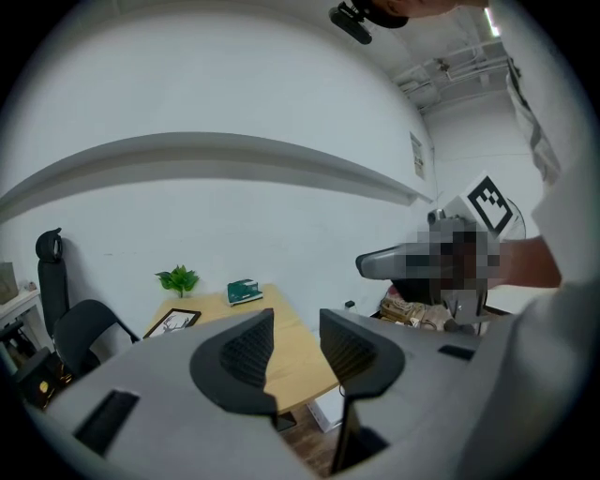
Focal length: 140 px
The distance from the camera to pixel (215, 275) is 66.5 centimeters.
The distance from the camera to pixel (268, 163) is 72.9 centimeters.
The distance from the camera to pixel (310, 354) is 35.5 centimeters.
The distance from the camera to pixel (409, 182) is 121.0 centimeters.
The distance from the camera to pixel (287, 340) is 41.0 centimeters.
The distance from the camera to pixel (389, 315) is 127.6 centimeters.
